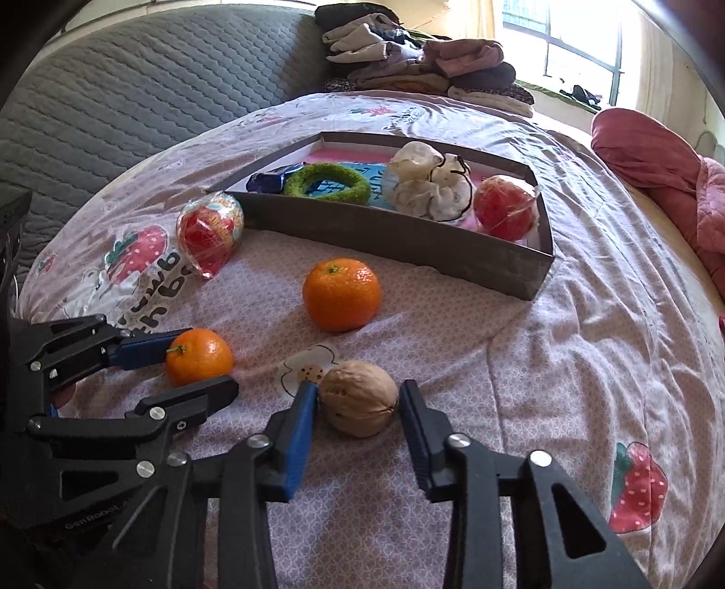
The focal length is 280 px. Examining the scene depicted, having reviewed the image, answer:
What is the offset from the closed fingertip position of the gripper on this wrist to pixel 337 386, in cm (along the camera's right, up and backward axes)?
(-1.0, 0.8, 1.9)

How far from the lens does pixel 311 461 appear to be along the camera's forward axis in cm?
10.9

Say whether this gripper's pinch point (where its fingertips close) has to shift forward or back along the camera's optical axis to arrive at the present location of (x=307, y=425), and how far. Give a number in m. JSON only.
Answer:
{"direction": "back", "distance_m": 0.034}

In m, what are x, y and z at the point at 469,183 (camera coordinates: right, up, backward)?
(0.094, 0.115, -0.207)

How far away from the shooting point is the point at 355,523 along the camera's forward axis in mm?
93

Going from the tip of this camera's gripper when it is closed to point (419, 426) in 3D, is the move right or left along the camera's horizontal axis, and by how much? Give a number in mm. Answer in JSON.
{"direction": "right", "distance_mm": 19}

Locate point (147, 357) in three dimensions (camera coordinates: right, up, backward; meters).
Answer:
(-0.121, -0.023, -0.123)

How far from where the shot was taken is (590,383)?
114mm

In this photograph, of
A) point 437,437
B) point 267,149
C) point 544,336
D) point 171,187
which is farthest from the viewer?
point 267,149

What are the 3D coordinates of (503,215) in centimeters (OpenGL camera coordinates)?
(9.6, 6.8, -15.9)

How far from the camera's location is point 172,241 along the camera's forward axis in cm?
22.6

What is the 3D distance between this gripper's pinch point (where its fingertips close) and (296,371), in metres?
0.035

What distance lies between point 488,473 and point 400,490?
0.054 metres

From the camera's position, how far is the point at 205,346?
125 mm

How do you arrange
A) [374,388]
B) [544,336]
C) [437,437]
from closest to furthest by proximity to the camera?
[437,437] → [374,388] → [544,336]

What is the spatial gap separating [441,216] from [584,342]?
5.56 inches

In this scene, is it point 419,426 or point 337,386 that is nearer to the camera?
point 419,426

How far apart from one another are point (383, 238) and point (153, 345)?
0.528 ft

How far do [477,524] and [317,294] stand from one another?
11.8 centimetres

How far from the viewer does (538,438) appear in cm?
10.4

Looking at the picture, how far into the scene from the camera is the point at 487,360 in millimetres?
136

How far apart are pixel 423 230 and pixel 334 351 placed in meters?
0.094

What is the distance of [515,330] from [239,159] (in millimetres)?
419

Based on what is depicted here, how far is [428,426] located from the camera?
0.085 metres

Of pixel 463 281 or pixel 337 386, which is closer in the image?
pixel 337 386

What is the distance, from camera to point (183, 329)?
149mm
